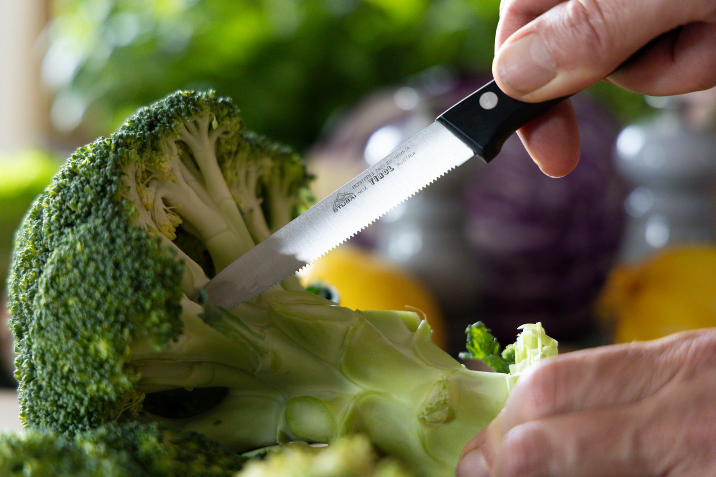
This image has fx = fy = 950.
Physically, the broccoli head at <137, 252> is about 119 millimetres in length.
Between the lemon at <374, 285> and the knife, the one that comes first in depth is the knife.
The span of the knife from edge to edge is 17 millimetres.
The real-world width of the broccoli stalk is close to 46 millimetres.
The distance from the knife at <378, 192> to the black knife handle at <490, 118> is 49 millimetres.
